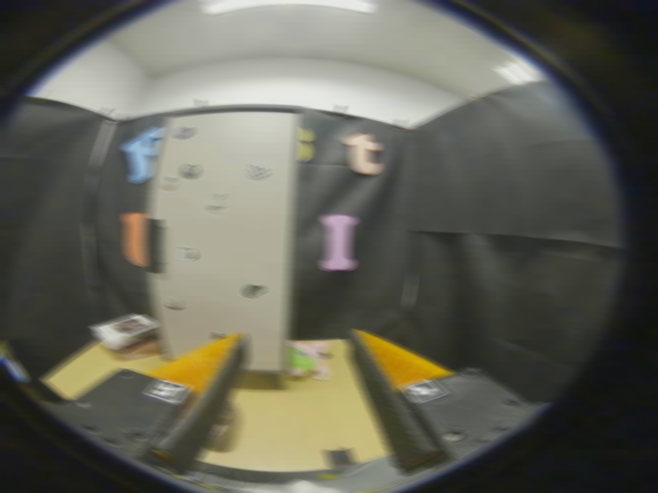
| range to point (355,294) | 130 cm |
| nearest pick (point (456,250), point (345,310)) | point (456,250) |
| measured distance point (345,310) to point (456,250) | 75 cm |
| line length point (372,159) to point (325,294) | 98 cm |
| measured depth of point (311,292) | 124 cm |
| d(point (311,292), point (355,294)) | 27 cm |
